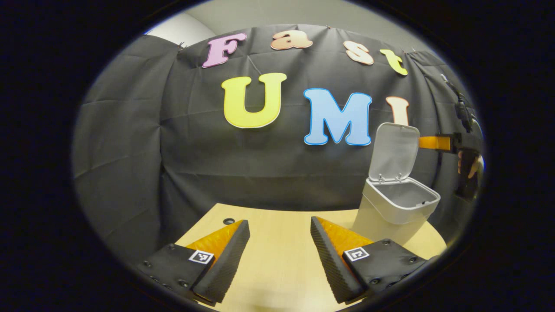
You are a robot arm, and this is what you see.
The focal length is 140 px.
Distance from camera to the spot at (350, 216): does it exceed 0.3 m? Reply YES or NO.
YES.
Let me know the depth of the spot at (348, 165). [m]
Around 0.713 m.
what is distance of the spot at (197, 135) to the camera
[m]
Around 0.735 m.
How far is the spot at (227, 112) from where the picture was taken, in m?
Around 0.700 m.
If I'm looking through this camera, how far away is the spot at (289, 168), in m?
Around 0.738 m.
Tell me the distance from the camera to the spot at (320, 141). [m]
Around 0.701 m.
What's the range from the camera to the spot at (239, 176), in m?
Around 0.764 m.
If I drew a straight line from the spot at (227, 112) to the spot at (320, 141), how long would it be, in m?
Around 0.536 m.
